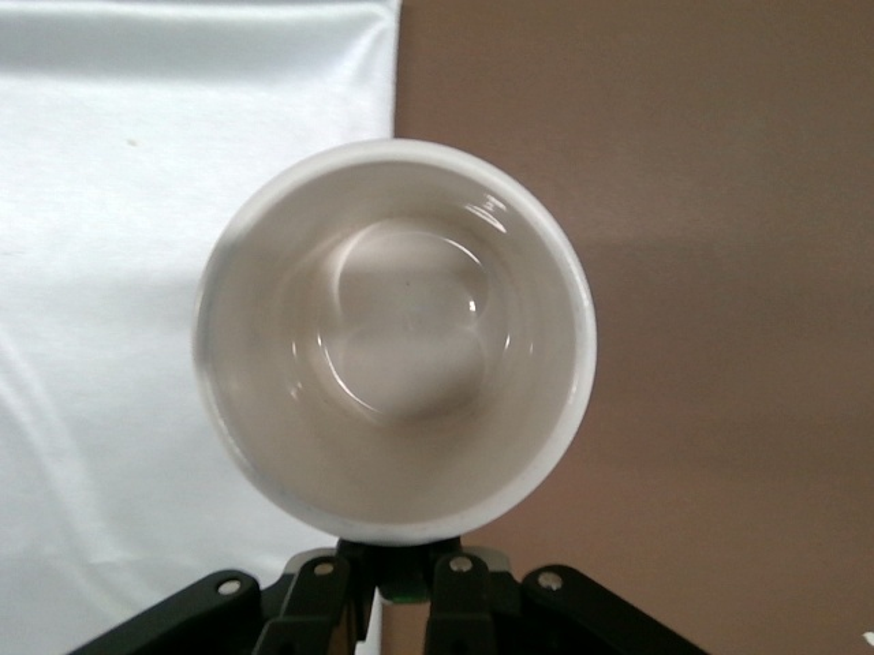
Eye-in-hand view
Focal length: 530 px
The true width of the white mug is 99 millimeters.
For the cloth versus the white mug, closer to the camera is the white mug.
